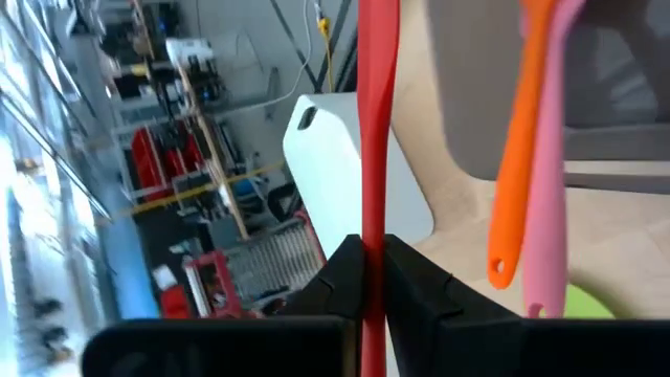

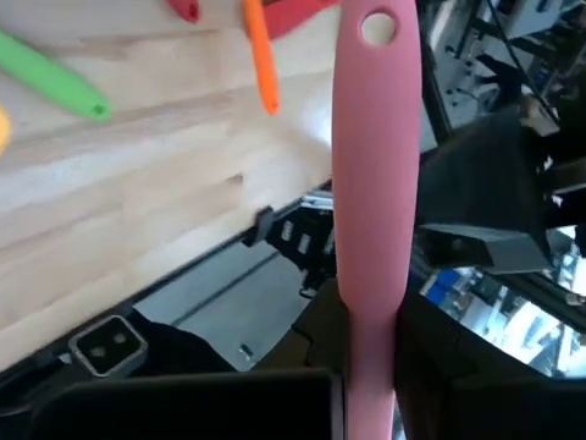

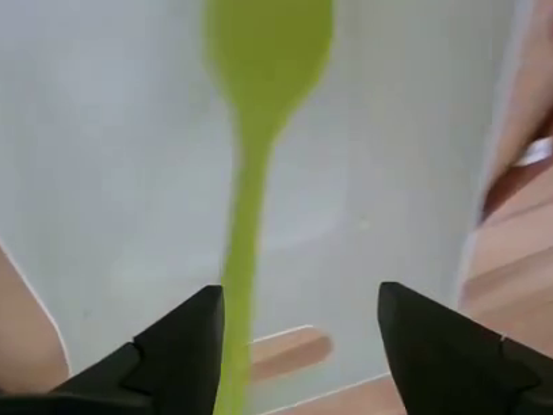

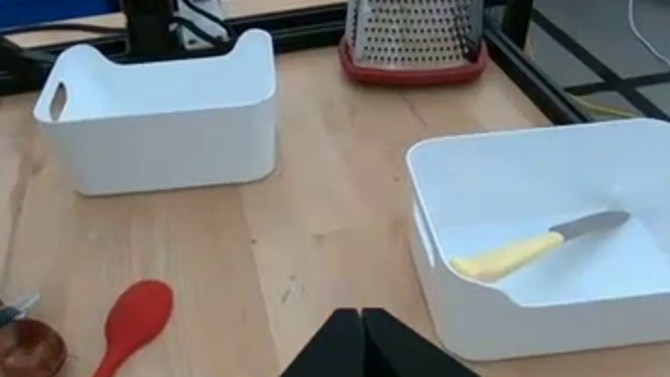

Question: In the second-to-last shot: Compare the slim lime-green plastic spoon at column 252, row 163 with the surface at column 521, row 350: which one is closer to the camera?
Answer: the surface at column 521, row 350

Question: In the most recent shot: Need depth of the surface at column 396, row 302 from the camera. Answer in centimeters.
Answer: 42 centimetres

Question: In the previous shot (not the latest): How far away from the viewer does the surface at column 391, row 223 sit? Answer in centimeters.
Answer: 24 centimetres

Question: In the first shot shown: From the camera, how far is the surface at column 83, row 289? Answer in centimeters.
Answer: 363 centimetres

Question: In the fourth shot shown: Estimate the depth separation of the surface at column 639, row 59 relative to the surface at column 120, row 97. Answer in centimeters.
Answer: 190 centimetres

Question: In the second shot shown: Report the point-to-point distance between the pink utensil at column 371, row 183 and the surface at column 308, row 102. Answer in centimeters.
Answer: 37 centimetres

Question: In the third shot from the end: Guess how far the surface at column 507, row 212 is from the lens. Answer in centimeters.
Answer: 12 centimetres

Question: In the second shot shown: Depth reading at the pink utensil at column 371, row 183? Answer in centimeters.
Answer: 8 centimetres

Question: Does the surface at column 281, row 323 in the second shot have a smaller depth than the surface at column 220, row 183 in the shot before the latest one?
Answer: no

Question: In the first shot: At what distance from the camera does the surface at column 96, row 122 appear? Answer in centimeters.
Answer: 418 centimetres

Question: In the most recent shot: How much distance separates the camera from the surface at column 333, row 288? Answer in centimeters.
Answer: 43 centimetres

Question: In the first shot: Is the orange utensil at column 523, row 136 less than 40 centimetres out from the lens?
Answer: yes

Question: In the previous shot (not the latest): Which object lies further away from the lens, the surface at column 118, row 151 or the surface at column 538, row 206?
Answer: the surface at column 538, row 206

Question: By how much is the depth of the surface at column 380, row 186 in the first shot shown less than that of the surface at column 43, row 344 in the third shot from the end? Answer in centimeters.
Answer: 23 centimetres

